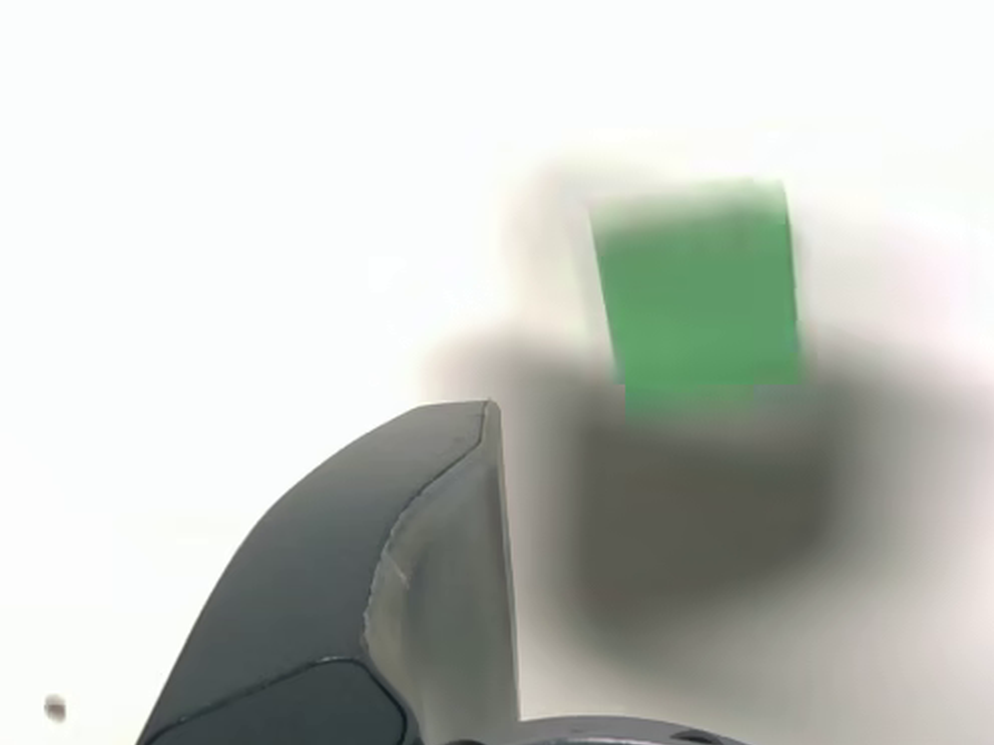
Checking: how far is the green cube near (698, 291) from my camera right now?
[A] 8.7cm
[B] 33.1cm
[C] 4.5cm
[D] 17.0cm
D
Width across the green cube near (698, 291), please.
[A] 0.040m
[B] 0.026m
A
